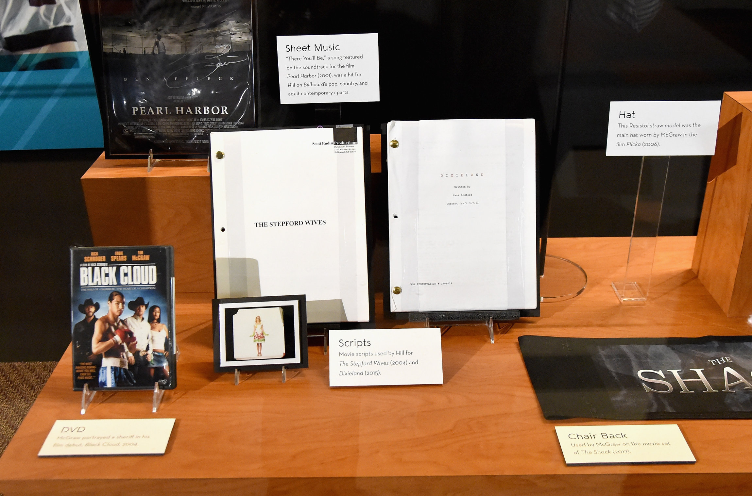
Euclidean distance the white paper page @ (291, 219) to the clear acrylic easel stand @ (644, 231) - 0.55 m.
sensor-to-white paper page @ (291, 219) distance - 1.28 m.
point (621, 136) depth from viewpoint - 1.30 m.
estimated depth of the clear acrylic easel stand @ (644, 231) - 1.41 m.
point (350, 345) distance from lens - 1.24 m.
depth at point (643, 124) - 1.30 m.
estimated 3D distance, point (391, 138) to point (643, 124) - 0.36 m.
